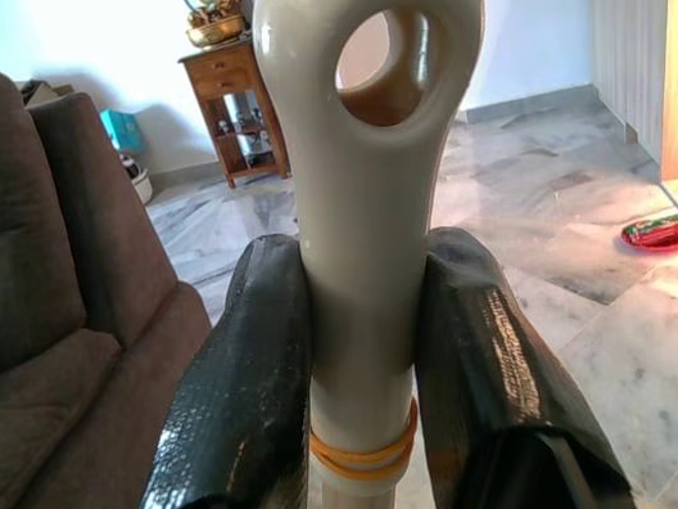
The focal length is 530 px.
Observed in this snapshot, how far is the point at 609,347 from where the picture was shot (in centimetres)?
113.9

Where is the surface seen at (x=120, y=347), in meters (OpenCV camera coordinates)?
(-0.337, 0.143, 0.799)

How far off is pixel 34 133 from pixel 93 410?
41.3 cm

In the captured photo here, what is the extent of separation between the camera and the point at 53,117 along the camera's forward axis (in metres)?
0.762

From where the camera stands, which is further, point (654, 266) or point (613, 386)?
point (654, 266)

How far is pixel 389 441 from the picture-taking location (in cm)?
10.5

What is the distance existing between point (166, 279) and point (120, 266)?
10.4 centimetres

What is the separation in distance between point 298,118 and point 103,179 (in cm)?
82.7

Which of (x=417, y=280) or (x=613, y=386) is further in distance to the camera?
(x=613, y=386)

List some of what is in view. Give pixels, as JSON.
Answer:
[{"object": "broom handle", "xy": [366, 118]}]

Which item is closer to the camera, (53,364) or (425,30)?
(425,30)

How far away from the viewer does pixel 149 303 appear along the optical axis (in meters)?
0.855

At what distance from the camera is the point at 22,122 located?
2.376 feet

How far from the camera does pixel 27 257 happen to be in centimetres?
73.8

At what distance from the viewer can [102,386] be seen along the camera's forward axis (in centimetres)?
77.0

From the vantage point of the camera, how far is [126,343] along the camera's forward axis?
806 mm

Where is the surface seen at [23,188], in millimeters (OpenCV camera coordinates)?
(-449, -94, 726)
